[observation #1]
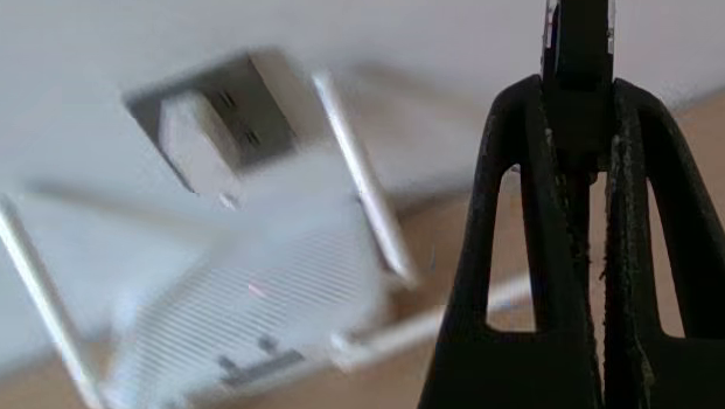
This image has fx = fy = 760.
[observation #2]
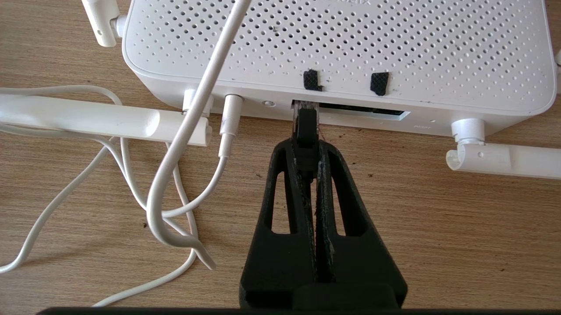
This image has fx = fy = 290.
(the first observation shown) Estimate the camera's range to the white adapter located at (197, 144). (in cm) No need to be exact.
54cm.
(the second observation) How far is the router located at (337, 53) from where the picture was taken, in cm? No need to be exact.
12cm.
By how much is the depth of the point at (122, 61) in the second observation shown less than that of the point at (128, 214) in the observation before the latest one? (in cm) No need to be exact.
44cm.
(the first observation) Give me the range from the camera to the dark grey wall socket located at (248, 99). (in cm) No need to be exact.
55cm.
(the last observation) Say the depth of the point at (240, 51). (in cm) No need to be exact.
12cm.
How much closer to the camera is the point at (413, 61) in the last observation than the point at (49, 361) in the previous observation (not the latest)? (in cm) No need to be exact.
54cm.
